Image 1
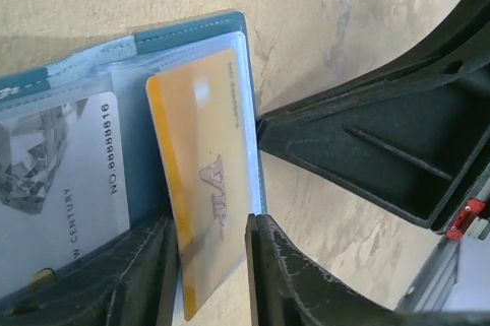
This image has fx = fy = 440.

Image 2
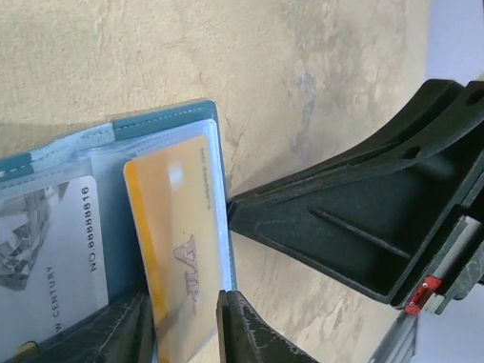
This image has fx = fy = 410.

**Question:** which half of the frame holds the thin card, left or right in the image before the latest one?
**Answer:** left

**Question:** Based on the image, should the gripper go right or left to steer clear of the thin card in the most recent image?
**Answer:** right

